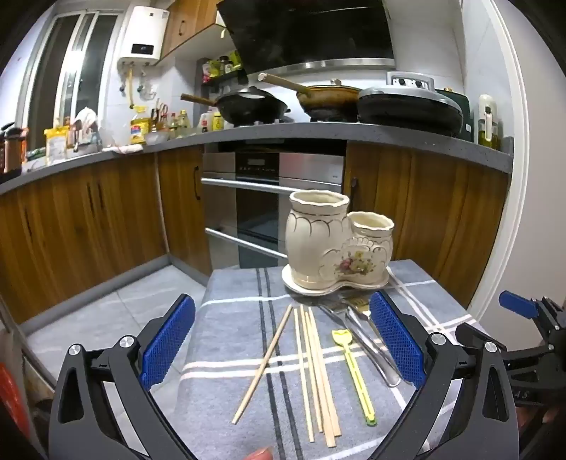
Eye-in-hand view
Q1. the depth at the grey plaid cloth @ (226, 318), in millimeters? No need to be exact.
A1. In camera coordinates, the grey plaid cloth @ (226, 318) has a depth of 277 millimetres.

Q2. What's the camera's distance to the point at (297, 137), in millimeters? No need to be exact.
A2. The distance from the camera to the point at (297, 137) is 543 millimetres.

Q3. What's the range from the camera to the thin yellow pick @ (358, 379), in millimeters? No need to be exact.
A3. The thin yellow pick @ (358, 379) appears at a camera distance of 183 millimetres.

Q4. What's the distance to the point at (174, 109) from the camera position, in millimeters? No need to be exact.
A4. The point at (174, 109) has a depth from the camera of 1282 millimetres.

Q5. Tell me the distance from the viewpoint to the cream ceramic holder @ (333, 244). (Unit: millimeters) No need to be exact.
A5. The cream ceramic holder @ (333, 244) is at a depth of 281 millimetres.

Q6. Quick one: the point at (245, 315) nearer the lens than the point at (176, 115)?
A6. Yes

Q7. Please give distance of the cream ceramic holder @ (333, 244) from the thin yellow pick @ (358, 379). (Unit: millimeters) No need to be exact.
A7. The distance of the cream ceramic holder @ (333, 244) from the thin yellow pick @ (358, 379) is about 171 millimetres.

